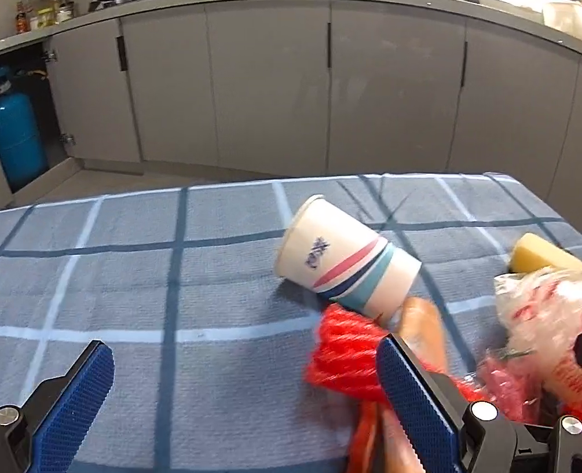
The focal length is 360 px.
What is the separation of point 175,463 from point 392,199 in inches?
12.95

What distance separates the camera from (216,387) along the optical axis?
206 mm

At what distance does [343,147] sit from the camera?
3.977 feet

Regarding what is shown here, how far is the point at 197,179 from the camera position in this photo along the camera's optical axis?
1.453 m

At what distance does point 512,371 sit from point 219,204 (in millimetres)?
313

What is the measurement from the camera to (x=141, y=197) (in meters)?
0.386

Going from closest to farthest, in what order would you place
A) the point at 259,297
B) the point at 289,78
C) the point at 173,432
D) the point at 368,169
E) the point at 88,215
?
the point at 173,432, the point at 259,297, the point at 88,215, the point at 289,78, the point at 368,169

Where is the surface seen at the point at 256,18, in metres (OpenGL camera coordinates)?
(-0.091, 0.716, -1.015)

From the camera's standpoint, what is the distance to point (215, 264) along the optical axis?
0.980 ft

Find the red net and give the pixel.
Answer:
(341,356)

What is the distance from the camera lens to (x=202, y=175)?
1440 mm

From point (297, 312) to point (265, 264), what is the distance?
2.35 inches

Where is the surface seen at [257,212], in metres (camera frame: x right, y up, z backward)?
(-0.034, 0.025, -0.360)

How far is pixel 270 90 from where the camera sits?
45.65 inches

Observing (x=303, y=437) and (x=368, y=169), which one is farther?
(x=368, y=169)

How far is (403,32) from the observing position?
929 mm

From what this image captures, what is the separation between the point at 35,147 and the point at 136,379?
1.720 metres

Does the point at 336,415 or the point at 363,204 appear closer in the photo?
the point at 336,415

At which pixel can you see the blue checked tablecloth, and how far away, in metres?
(72, 281), 0.273 metres
